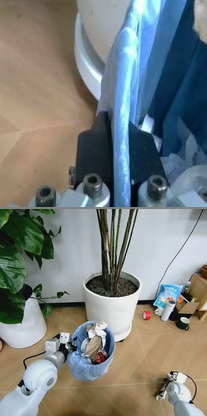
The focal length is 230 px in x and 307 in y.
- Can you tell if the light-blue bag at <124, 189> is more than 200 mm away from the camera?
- No.
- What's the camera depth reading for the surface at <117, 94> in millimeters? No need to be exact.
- 106 mm.
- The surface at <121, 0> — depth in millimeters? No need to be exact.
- 374 mm.
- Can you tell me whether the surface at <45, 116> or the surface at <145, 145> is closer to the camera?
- The surface at <145, 145>.
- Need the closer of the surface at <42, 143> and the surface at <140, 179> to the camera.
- The surface at <140, 179>.
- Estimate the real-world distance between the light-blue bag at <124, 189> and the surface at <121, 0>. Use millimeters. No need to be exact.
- 317 mm.
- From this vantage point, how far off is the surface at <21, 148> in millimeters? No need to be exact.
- 519 mm.
